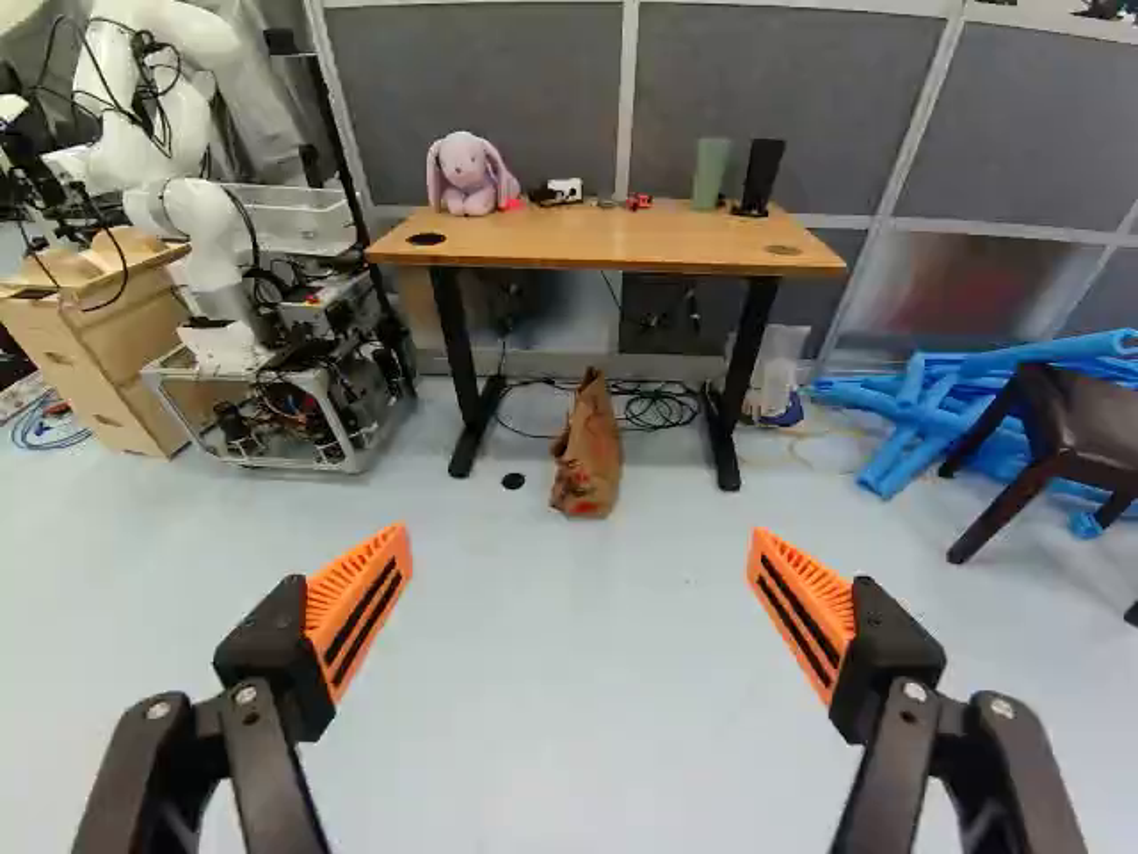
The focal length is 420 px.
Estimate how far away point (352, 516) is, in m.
1.267
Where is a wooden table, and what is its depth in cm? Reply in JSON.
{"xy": [605, 242], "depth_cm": 99.9}
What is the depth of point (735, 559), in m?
1.184
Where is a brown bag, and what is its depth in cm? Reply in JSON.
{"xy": [587, 454], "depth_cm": 115.8}
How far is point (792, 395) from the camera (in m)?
1.567
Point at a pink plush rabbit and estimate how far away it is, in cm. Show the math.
Position in the image: (472, 173)
Opposite edges: (427, 173), (511, 173)
Size in the image = 511 - 427 = 84 px
True size ≈ 22.1 cm
Distance = focal length · true size / size in the image = 420 · 22.1 / 84 = 110.5 cm
